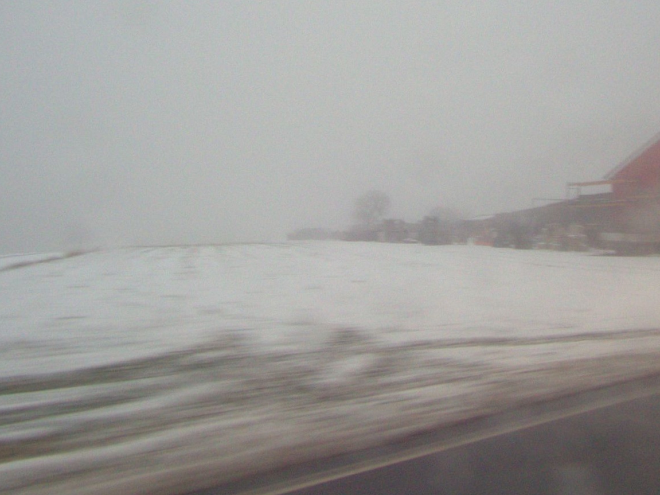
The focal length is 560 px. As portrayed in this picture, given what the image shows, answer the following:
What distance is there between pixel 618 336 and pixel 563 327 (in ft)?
2.94

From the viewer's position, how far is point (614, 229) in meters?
30.2

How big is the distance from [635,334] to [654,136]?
3155 cm

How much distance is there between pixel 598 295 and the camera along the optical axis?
1160 cm

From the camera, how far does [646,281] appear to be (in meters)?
14.6

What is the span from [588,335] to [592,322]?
0.83 meters

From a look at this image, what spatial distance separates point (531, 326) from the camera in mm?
8521

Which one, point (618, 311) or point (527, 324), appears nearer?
point (527, 324)

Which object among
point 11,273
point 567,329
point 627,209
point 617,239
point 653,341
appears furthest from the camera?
point 627,209

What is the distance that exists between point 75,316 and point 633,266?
60.1 feet

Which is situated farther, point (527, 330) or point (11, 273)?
point (11, 273)

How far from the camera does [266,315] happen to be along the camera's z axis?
10363 mm

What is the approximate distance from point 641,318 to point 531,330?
198 cm

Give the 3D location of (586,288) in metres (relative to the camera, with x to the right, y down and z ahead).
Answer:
(5.88, 0.91, 12.57)

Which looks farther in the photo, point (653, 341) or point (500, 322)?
point (500, 322)

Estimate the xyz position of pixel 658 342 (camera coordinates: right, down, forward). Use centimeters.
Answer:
(425, 117, 706)

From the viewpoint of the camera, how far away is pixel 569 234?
33495 mm

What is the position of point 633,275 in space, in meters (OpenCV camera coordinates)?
(9.25, 0.80, 16.56)

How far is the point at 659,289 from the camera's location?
12.9 metres

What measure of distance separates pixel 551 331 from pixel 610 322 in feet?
3.21

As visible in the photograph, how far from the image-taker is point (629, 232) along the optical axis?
1161 inches

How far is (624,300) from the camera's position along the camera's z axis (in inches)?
423

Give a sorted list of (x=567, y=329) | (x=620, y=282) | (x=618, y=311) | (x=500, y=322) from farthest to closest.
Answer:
(x=620, y=282) > (x=618, y=311) > (x=500, y=322) > (x=567, y=329)
